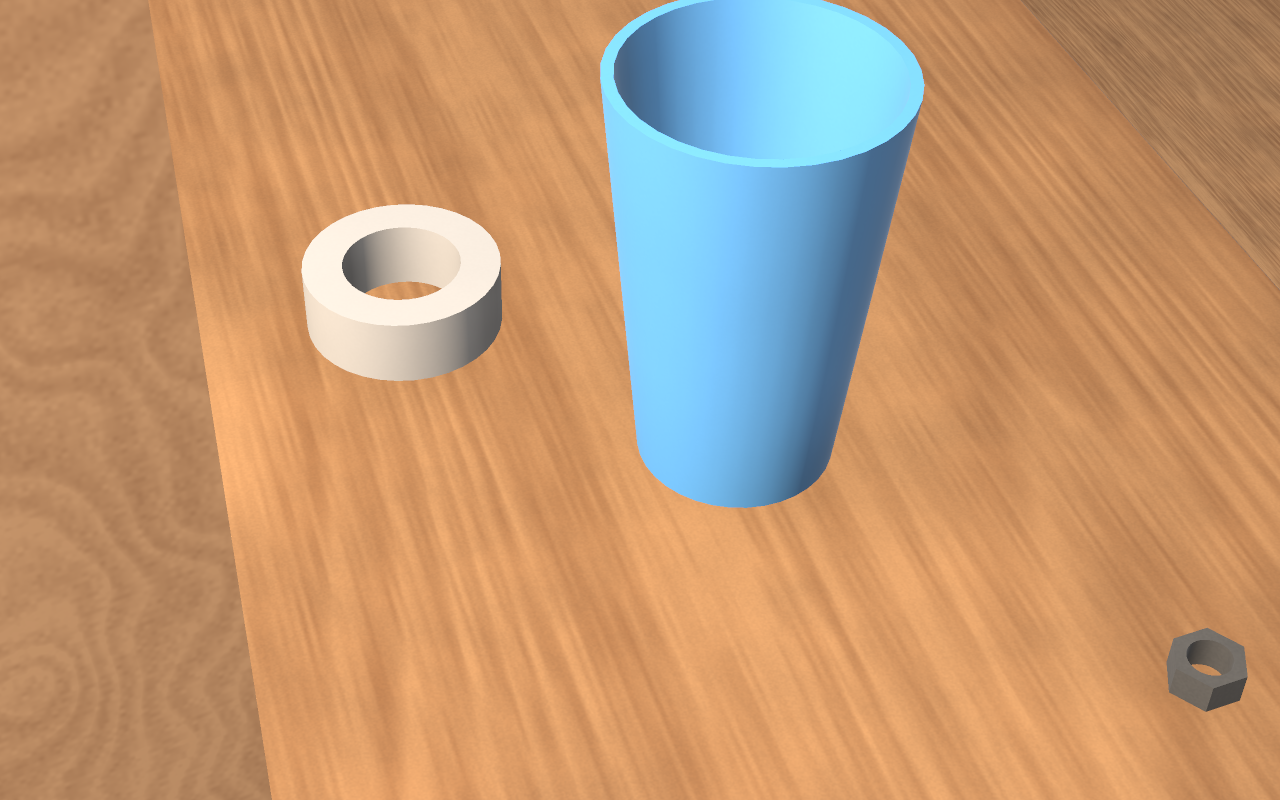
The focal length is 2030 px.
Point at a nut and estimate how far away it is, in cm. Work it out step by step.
Location: (1212, 656)
Endpoints: (1170, 651), (1243, 688)
Apparent size = √((1243 − 1170)² + (688 − 651)²) = 82 px
Real size ≈ 1.8 cm
Distance = focal length × real size ÷ apparent size = 2030 × 1.8 ÷ 82 = 44.6 cm
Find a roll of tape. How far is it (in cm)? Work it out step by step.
Location: (409, 325)
Endpoints: (304, 295), (500, 289)
Apparent size = √((500 − 304)² + (295 − 289)²) = 196 px
Real size ≈ 5.2 cm
Distance = focal length × real size ÷ apparent size = 2030 × 5.2 ÷ 196 = 53.9 cm
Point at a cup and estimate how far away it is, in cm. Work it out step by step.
Location: (750, 234)
Endpoints: (618, 254), (882, 254)
Apparent size = 882 − 618 = 264 px
Real size ≈ 6.1 cm
Distance = focal length × real size ÷ apparent size = 2030 × 6.1 ÷ 264 = 46.9 cm
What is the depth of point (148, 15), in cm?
28.4
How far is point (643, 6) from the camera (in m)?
0.69
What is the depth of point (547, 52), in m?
0.67
